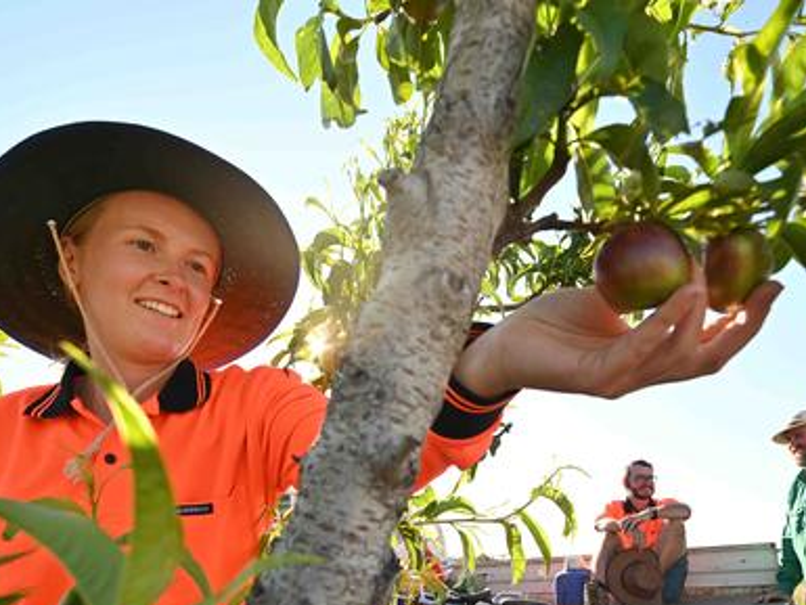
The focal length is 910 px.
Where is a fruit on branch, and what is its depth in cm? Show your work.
Position in the image: (641, 266)
Edge pixels: (597, 287), (685, 245)
Size in the image = sqrt((685 - 597)^2 + (287 - 245)^2) = 98 px
Real size: about 6.5 cm
Depth = focal length * real size / size in the image = 910 * 6.5 / 98 = 60.4 cm
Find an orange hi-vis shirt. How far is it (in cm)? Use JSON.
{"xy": [202, 463], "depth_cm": 101.1}
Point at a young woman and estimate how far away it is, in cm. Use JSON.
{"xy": [178, 338], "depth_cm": 104.3}
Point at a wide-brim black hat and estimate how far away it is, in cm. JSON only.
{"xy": [91, 176], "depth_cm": 111.3}
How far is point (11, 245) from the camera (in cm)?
118.2
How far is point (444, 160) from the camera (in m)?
0.529
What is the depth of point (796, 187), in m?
0.535
